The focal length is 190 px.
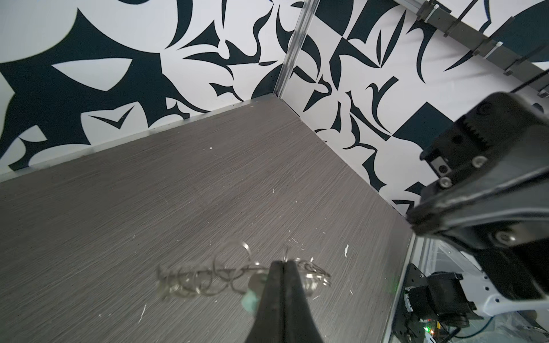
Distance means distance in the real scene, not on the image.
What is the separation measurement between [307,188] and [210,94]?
1.376ft

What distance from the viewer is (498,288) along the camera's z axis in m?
0.12

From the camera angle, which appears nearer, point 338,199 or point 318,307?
point 318,307

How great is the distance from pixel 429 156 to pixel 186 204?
0.45m

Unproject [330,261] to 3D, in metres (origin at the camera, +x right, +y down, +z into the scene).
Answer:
(0.123, 0.229, 0.481)

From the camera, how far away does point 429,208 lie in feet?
0.27

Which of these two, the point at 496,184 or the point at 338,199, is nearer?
the point at 496,184

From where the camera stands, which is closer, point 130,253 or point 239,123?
point 130,253

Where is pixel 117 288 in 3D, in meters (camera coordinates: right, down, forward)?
(-0.273, 0.194, 0.318)

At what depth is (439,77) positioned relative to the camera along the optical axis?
52.9 centimetres

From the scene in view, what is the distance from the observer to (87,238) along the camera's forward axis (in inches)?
13.41

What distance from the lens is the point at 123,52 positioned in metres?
0.38

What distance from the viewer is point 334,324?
40.2 centimetres

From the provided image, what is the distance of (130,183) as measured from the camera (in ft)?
1.37

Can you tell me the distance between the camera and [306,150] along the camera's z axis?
0.70 metres

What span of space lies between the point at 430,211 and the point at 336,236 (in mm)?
487

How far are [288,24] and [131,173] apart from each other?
64.5cm
